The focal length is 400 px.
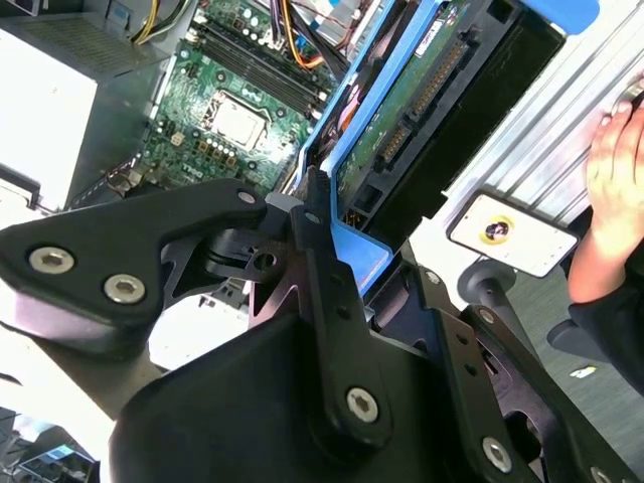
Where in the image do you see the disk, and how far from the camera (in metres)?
(423, 112), 0.121 metres

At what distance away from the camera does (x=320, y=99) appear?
1.387 feet

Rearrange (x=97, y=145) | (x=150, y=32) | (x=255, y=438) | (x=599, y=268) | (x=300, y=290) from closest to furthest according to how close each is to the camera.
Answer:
(x=255, y=438) < (x=300, y=290) < (x=97, y=145) < (x=150, y=32) < (x=599, y=268)

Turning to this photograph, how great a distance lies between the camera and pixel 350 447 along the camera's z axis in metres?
0.061

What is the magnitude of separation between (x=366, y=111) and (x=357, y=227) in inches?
1.80

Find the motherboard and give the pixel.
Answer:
(232, 112)

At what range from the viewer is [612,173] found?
43.8 centimetres

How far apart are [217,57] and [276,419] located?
431mm

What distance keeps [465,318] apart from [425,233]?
0.432 metres

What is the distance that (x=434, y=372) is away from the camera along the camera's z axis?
0.293 feet

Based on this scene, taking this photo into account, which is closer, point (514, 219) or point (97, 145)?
point (97, 145)

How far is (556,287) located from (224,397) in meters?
1.821

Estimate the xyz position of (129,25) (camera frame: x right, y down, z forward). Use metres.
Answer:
(-0.204, -0.227, 0.421)

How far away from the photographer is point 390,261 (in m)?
0.132

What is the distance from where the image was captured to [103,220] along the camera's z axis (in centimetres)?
7.9

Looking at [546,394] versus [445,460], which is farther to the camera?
[546,394]

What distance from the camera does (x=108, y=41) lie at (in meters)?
0.377

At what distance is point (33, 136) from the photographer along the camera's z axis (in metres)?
0.334

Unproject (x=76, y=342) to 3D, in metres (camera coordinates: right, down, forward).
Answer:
(-0.040, 0.017, 0.065)
